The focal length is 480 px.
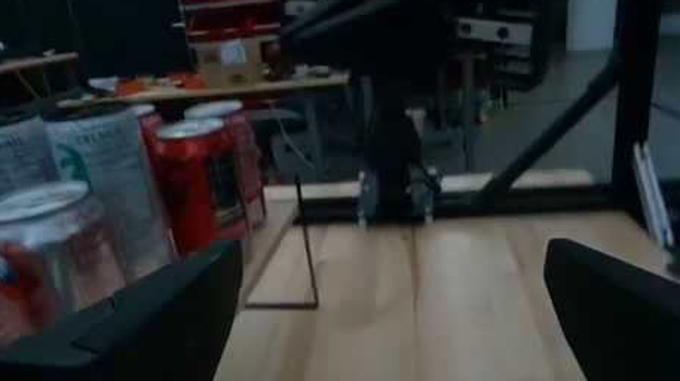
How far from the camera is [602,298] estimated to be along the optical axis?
86 millimetres

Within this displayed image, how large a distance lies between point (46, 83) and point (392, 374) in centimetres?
388.0

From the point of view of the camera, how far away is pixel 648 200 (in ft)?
2.199

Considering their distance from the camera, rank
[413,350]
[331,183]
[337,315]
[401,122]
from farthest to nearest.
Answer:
[331,183]
[401,122]
[337,315]
[413,350]

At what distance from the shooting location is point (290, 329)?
0.568 meters

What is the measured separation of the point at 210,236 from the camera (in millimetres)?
392

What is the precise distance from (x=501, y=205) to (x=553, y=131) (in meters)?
0.142

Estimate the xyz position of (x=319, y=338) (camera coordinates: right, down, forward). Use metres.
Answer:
(-0.022, 0.167, 0.547)

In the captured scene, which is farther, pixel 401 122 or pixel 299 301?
pixel 401 122

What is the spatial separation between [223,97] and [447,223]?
2308mm

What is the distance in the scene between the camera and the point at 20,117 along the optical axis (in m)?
0.329

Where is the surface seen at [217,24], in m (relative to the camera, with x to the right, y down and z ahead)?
(-0.926, -1.261, 3.635)

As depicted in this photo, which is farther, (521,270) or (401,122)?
(401,122)

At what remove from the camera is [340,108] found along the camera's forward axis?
323.5 cm

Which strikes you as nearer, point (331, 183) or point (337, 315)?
point (337, 315)

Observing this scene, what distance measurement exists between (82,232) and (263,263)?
188mm

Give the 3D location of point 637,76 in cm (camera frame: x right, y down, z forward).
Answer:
(42.0, -16.1, 65.7)

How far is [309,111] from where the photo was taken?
9.850 ft

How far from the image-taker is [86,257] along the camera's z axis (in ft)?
0.864

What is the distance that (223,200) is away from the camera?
39.1 centimetres

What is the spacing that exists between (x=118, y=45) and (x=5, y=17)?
1.151 meters

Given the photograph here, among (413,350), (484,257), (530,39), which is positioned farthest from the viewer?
(484,257)

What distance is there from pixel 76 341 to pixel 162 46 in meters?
4.385
